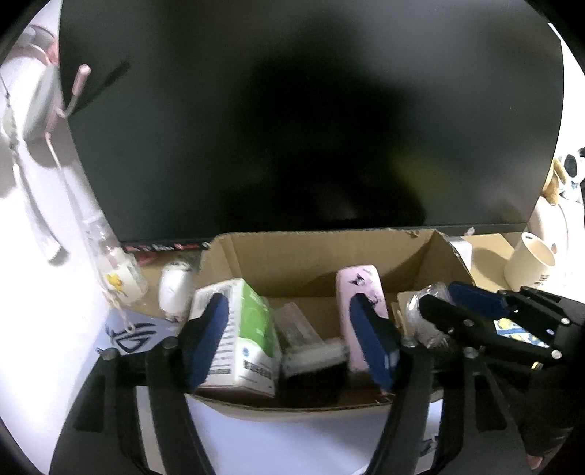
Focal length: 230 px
distance camera the surface at (270, 214)

0.204 metres.

How much distance separates the camera from the surface at (165, 172)?

0.170 metres.

Which is closer to the camera if you compare the surface at (456, 307) and the surface at (443, 174)?

The surface at (456, 307).

What's the camera's distance to the surface at (256, 371)?

0.116 metres.

Tell me the distance from the viewpoint to the surface at (132, 289).

0.251 metres.

Along the viewing direction, how far away is the surface at (417, 280)?

0.245 metres.

